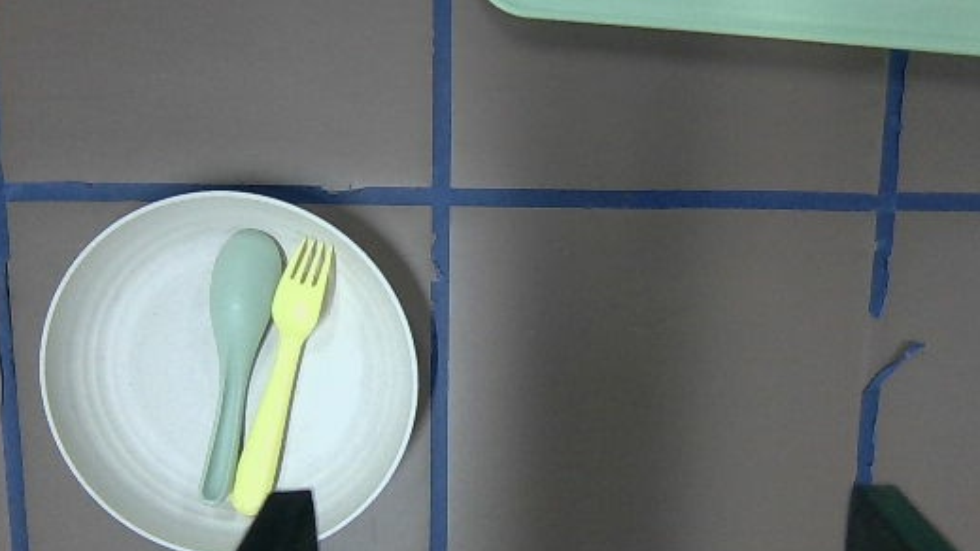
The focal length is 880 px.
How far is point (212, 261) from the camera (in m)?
0.476
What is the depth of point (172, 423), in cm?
49.0
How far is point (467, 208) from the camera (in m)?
0.473
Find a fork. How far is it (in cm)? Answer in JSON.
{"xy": [297, 304], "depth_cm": 46.5}
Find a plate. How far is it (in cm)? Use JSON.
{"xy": [129, 361], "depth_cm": 48.2}
